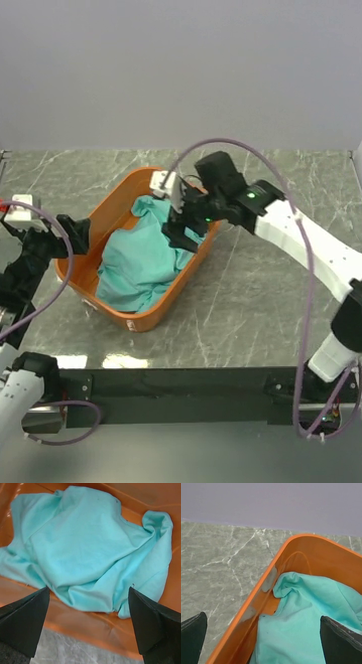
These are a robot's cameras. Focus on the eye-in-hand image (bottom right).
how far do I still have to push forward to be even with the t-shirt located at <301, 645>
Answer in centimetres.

about 7.7 cm

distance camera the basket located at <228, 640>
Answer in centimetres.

about 24.5 cm

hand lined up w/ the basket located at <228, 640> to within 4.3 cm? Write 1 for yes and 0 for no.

0

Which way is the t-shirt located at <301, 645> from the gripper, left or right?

right

